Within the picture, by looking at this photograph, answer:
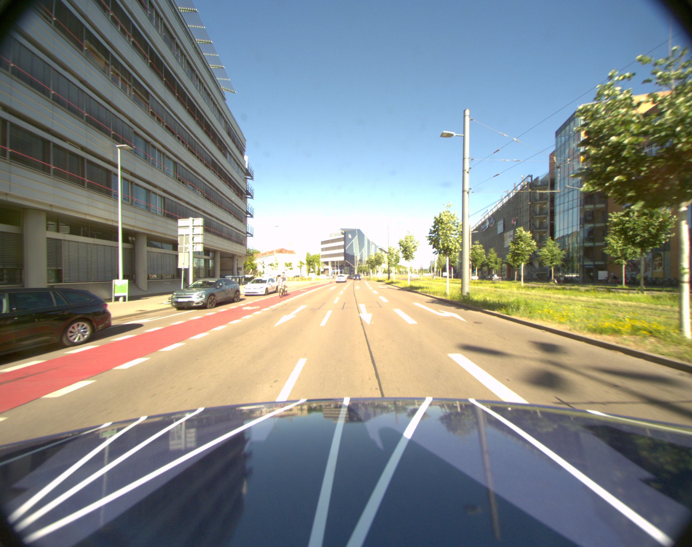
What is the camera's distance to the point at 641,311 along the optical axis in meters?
10.9

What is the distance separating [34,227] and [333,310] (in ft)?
43.3

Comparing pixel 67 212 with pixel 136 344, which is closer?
pixel 136 344

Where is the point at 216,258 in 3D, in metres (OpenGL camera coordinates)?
(-15.17, 1.98, -28.09)

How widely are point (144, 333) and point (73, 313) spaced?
2.03 metres

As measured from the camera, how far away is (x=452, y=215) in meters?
16.0

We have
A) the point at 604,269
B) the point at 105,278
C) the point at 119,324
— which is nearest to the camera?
the point at 119,324

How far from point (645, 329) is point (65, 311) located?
1461cm

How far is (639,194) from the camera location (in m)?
4.78

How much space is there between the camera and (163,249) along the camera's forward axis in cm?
1967

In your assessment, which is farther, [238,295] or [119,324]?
[238,295]

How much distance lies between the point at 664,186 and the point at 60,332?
1249 centimetres

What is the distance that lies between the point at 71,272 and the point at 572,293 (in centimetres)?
3113

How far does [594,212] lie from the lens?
42.6 metres

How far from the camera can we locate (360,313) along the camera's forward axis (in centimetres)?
1032

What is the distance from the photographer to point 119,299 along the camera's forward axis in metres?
13.5

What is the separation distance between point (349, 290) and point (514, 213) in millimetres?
67700

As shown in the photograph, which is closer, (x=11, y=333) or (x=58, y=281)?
(x=11, y=333)

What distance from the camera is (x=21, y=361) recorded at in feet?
17.1

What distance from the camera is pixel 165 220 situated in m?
17.9

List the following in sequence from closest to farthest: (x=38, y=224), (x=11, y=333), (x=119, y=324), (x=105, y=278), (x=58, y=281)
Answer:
(x=11, y=333)
(x=119, y=324)
(x=38, y=224)
(x=58, y=281)
(x=105, y=278)

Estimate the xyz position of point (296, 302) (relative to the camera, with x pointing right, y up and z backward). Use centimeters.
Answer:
(-316, -161, -1512)

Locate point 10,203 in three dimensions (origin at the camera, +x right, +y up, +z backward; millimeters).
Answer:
(-12749, 2752, -9187)
